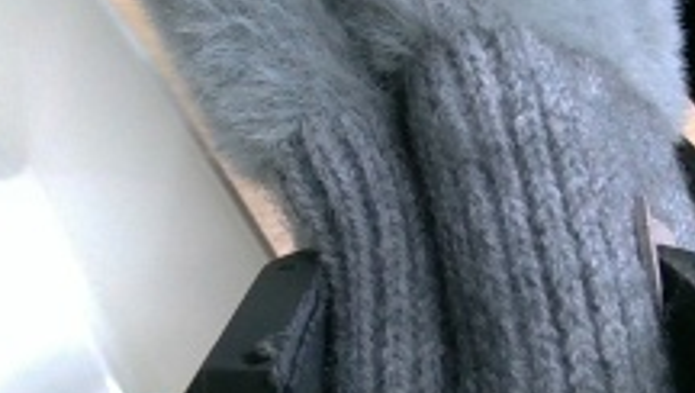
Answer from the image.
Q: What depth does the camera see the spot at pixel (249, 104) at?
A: 3.9 inches
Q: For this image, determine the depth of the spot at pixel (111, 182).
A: 9.3 inches
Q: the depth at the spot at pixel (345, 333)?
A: 3.5 inches
